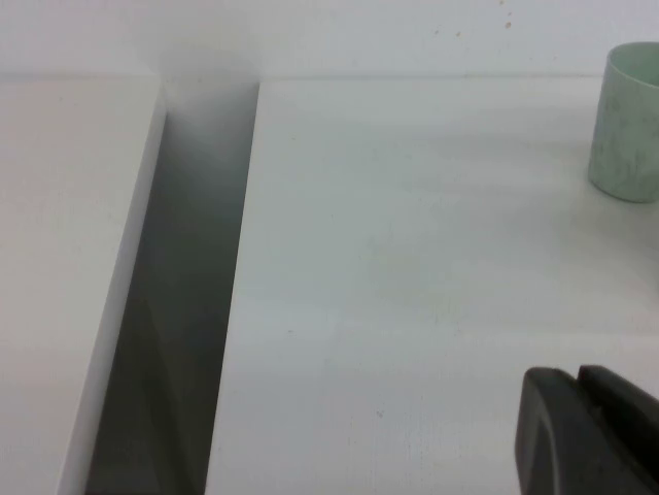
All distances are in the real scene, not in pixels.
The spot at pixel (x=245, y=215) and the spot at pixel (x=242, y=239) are 1.1 in apart.
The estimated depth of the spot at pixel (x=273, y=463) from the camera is 11.0 in.
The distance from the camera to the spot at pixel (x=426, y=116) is 20.9 in.
